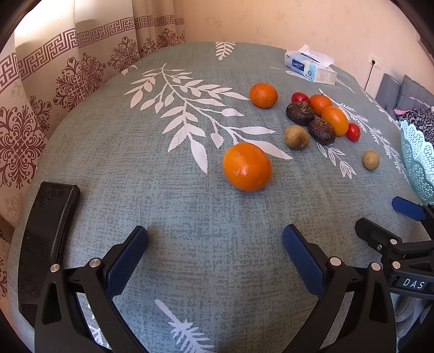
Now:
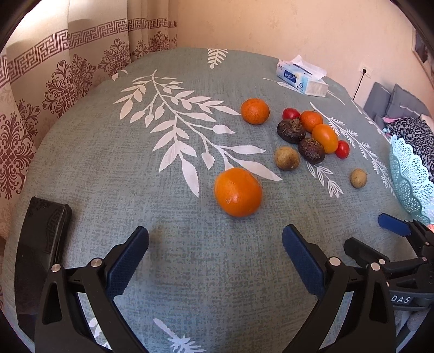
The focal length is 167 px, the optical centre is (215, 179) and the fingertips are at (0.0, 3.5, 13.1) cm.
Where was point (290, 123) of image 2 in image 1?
[299, 105]
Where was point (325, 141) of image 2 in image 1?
[335, 123]
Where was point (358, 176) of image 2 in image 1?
[370, 157]
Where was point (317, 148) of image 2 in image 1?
[327, 128]
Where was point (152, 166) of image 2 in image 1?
[161, 147]
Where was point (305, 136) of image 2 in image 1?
[314, 118]
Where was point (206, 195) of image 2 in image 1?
[215, 172]
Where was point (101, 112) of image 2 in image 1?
[112, 102]
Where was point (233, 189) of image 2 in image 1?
[241, 160]
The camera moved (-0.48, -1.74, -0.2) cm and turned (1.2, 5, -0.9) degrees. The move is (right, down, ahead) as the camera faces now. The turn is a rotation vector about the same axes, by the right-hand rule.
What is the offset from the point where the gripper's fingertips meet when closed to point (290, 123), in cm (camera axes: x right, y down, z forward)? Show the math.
Match in image 1: (299, 105)
Lens distortion: too large to triangulate
Depth ≈ 19.7 cm
Right of the camera ≈ 10.0 cm
Down from the camera ≈ -7.3 cm
Offset = (right, down, depth) - fingertips = (10.0, -7.3, 19.7) - (0.0, 3.5, 13.1) = (10.0, -10.8, 6.6) cm
Would closing now pinch that exact spot? no
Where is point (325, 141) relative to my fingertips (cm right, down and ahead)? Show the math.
Match in image 1: (335, 123)
Lens distortion: too large to triangulate
Depth ≈ 18.6 cm
Right of the camera ≈ 15.0 cm
Down from the camera ≈ -5.1 cm
Offset = (right, down, depth) - fingertips = (15.0, -5.1, 18.6) - (0.0, 3.5, 13.1) = (15.0, -8.6, 5.5) cm
Would closing now pinch that exact spot? no
